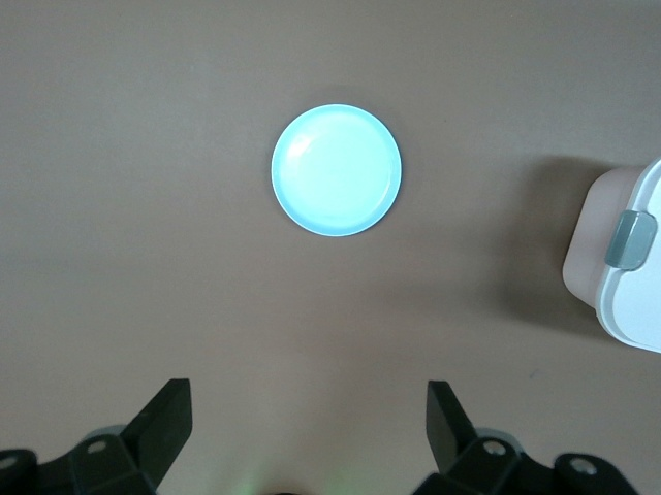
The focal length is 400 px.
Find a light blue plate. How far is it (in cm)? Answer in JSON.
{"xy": [336, 167], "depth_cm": 57.8}
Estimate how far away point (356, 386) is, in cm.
65.1
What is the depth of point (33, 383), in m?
0.669
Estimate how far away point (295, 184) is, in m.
0.584
